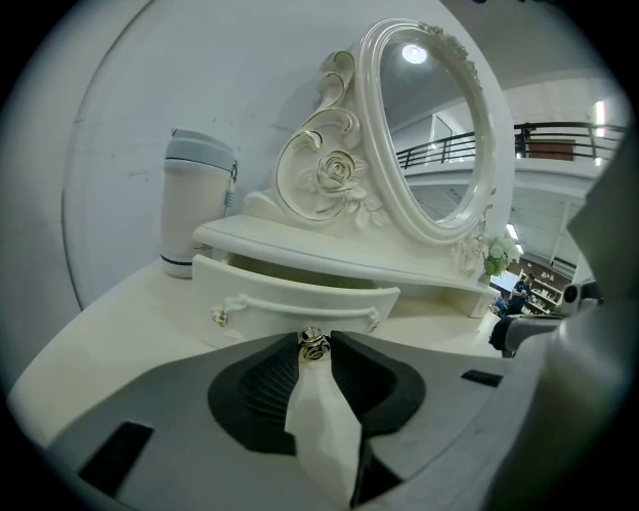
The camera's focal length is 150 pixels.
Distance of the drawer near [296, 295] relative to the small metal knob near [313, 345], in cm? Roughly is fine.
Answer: 4 cm
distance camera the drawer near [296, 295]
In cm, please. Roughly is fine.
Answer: 11 cm
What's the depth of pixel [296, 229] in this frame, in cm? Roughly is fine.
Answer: 22 cm
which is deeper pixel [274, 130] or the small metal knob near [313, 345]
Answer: pixel [274, 130]
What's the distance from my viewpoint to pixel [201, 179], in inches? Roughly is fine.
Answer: 5 in
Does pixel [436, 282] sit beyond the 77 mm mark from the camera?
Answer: yes
